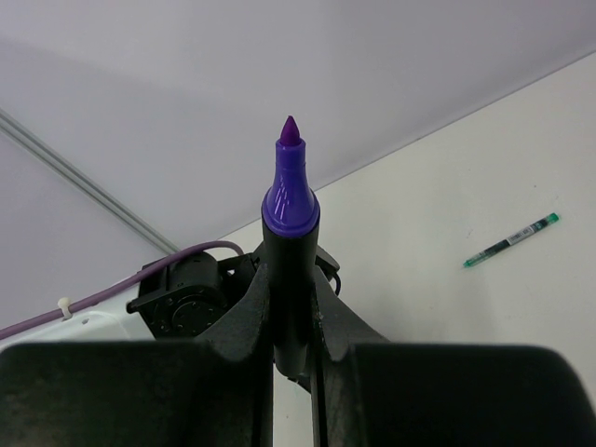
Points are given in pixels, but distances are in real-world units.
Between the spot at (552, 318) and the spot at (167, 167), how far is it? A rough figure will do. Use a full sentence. The real-world distance between the spot at (167, 167) and the spot at (552, 318) is approximately 83 centimeters.
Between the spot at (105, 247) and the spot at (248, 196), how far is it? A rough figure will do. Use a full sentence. The real-world distance between the spot at (248, 196) and the spot at (105, 247) is approximately 42 centimeters.
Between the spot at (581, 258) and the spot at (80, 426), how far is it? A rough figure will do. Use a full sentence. The real-world distance between the spot at (80, 426) and the spot at (581, 258) is approximately 47 centimeters.
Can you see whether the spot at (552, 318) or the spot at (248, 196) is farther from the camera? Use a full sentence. Between the spot at (552, 318) and the spot at (248, 196), the one lying at greater depth is the spot at (248, 196).
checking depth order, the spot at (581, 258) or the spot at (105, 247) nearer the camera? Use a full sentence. Weighing the spot at (581, 258) against the spot at (105, 247) for camera distance, the nearer is the spot at (581, 258).
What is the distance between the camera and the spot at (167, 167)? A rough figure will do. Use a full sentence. The spot at (167, 167) sits 90 centimeters from the camera.
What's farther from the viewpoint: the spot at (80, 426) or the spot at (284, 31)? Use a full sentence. Of the spot at (80, 426) and the spot at (284, 31), the one farther from the camera is the spot at (284, 31).
